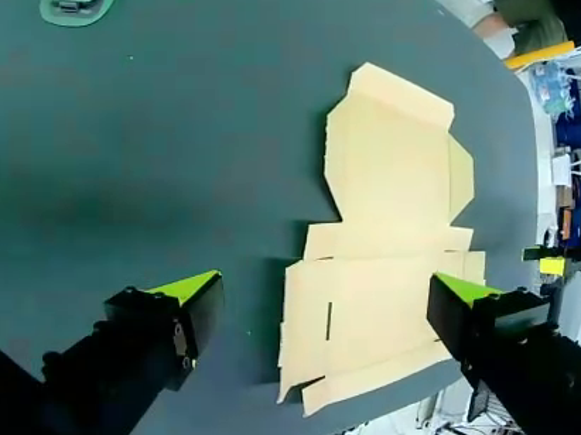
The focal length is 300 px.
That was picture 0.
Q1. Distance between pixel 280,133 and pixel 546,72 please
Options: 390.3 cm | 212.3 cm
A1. 390.3 cm

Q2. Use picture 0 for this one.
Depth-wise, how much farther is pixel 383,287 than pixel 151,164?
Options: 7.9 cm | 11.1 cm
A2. 11.1 cm

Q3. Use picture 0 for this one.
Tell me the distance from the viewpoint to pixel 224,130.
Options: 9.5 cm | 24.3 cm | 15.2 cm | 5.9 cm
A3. 24.3 cm

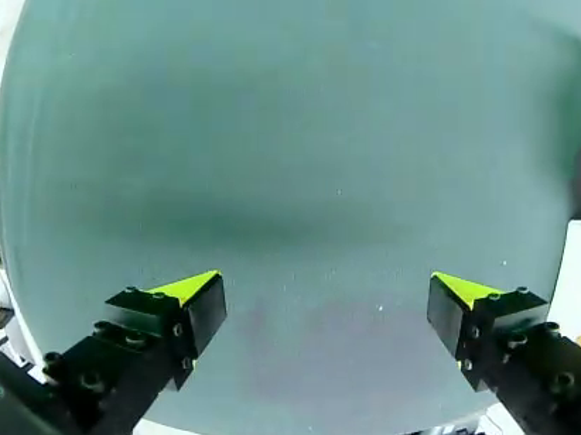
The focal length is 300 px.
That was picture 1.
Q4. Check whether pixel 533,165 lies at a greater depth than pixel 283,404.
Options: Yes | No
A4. No

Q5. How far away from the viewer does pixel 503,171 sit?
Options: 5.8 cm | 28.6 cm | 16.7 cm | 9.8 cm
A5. 16.7 cm

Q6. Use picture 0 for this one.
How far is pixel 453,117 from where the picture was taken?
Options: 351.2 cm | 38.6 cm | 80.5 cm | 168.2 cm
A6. 38.6 cm

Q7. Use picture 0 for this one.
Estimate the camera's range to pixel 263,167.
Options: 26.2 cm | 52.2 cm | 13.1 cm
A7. 26.2 cm

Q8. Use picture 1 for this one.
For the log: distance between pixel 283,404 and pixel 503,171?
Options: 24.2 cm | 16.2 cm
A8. 24.2 cm

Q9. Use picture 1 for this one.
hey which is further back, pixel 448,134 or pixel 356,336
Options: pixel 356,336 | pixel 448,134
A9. pixel 356,336

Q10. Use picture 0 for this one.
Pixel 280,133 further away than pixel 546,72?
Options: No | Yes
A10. No

